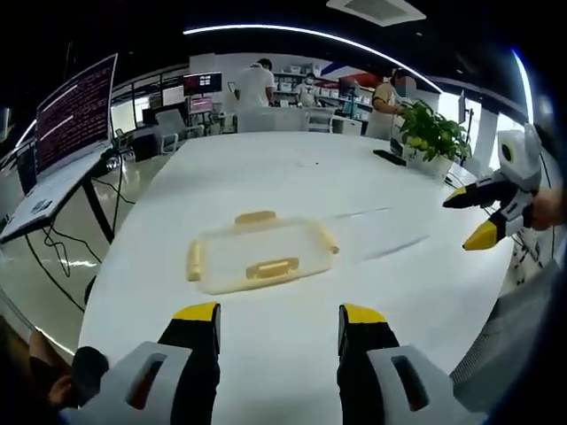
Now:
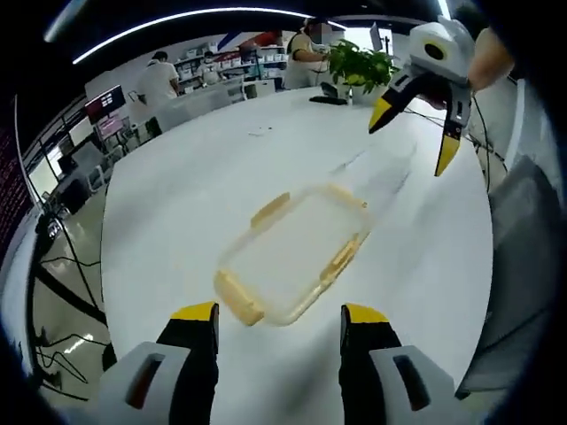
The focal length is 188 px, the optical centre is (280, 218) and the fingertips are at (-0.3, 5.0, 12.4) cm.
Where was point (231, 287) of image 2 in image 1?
[194, 250]
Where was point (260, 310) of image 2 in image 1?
[197, 272]
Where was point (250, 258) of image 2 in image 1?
[220, 244]
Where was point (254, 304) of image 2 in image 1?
[197, 266]
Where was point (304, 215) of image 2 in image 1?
[280, 235]
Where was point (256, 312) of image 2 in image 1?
[194, 272]
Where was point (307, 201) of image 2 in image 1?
[291, 227]
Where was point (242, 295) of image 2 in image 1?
[196, 257]
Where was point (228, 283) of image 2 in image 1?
[194, 248]
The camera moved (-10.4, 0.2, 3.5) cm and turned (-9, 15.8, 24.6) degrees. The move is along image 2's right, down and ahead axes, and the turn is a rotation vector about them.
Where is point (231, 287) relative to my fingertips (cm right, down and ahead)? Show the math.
Match in image 1: (194, 250)
Lens distortion: too large to triangulate
Estimated depth ≈ 17.4 cm
Right of the camera ≈ -4.9 cm
Down from the camera ≈ 6.8 cm
Offset = (right, down, depth) - fingertips = (-4.9, 6.8, 17.4) - (-0.3, 5.0, 12.4) = (-4.6, 1.8, 5.0) cm
Between the fingers? no
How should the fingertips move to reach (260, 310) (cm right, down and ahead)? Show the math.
Match in image 1: (197, 272)
Lens distortion: small
With the camera's turn undone = (197, 272) rotated by (9, -15.8, -24.6) degrees = (162, 292)
Disparity in x = 162 - 260 = -98 px
Pixels from centre = 162 - 280 = -118 px
Depth = (focal length · move right - pixels from centre · move ahead) / disparity = (188 · (-10.4) - (-118) · 3.5) / (-98) = (-1955.2 - (-413)) / (-98) = -1542.2 / (-98) = 15.7 cm
Right of the camera ≈ -1.9 cm
Down from the camera ≈ 8.3 cm
Offset = (right, down, depth) - fingertips = (-1.9, 8.3, 15.7) - (-0.3, 5.0, 12.4) = (-1.6, 3.3, 3.3) cm
Between the fingers? no
